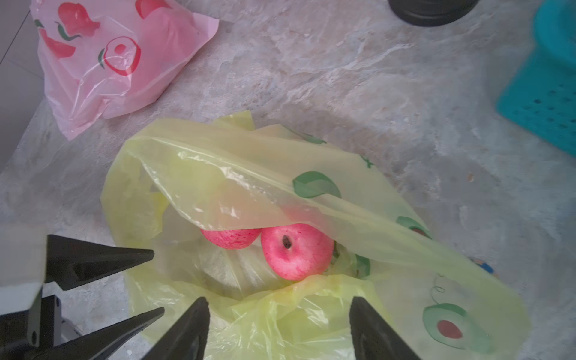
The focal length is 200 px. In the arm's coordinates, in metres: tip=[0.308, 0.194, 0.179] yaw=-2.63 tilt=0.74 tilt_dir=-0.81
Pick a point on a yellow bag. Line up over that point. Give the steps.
Yellow bag: pixel (223, 175)
Spot straight below the gripper: (305, 272)
Gap right in the picture ≈ -0.043 m
Gap up in the picture ≈ 0.067 m
Picture right, in the arm's axes = (cos(yaw), sin(yaw)) = (cos(-2.63), sin(-2.63)) = (-0.872, -0.490)
Picture up, in the arm's axes = (-sin(yaw), cos(yaw)) = (0.490, -0.872)
Move = gap right * picture right + gap up * picture up = -0.043 * (-0.872, -0.490) + 0.067 * (0.490, -0.872) = (0.070, -0.037) m
Target = tip + move = (0.308, 0.194) + (0.070, -0.037) = (0.378, 0.157) m
Length of the move = sqrt(0.070^2 + (-0.037)^2) = 0.079 m
Lined up already (within 0.02 m)? 0.079 >= 0.02, so no
